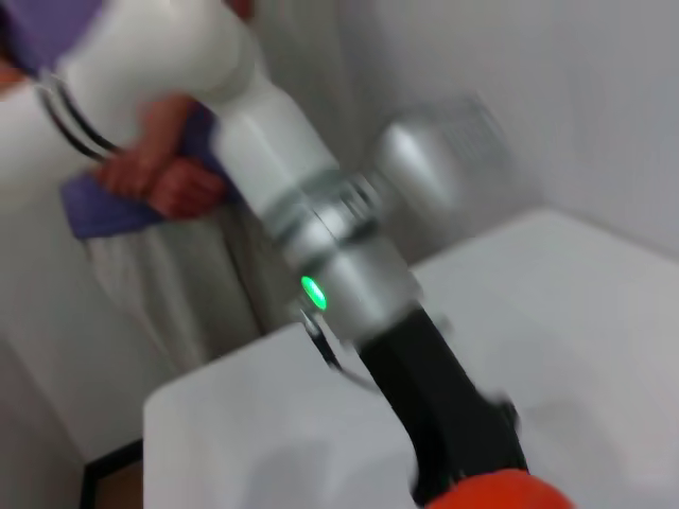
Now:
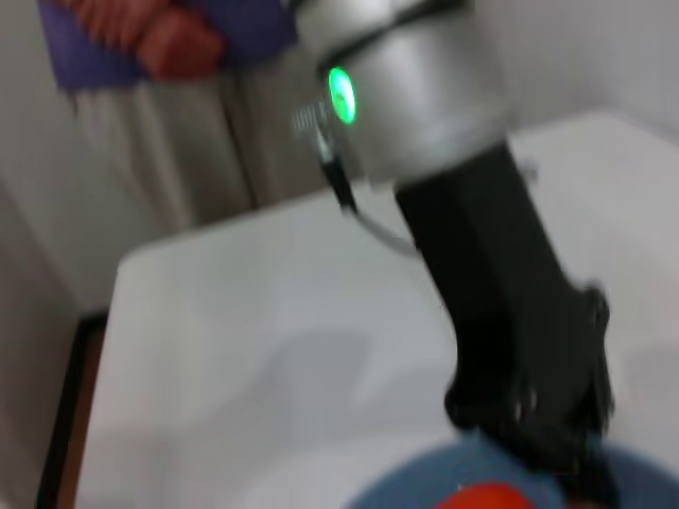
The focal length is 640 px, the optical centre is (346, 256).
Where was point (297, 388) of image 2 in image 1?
[321, 483]
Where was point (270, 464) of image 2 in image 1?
out of view
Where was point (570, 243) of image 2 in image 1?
[532, 328]
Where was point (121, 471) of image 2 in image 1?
out of view
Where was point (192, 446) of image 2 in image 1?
out of view
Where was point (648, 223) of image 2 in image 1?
[593, 304]
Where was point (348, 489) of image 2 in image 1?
out of view
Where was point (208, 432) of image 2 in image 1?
out of view
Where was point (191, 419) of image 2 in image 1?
out of view
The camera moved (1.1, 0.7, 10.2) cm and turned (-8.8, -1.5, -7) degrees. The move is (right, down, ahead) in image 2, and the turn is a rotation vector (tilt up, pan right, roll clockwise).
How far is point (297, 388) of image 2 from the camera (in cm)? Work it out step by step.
In image 1: (321, 483)
Lens distortion: small
Corrected for the turn = (321, 483) rotated by (8.8, 1.5, 7) degrees = (318, 374)
Parallax in x = 318 - 297 = 21 px
Pixels from centre = 318 - 346 = -28 px
Depth = (focal length × move right - pixels from centre × move ahead) / parallax = (640 × 1.1 - (-28) × 10.2) / 21 = (704 - (-285.6)) / 21 = 989.6 / 21 = 47.1 cm
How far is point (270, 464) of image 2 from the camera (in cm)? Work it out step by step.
In image 1: out of view, so can't triangulate
Estimated depth ≈ 40.9 cm
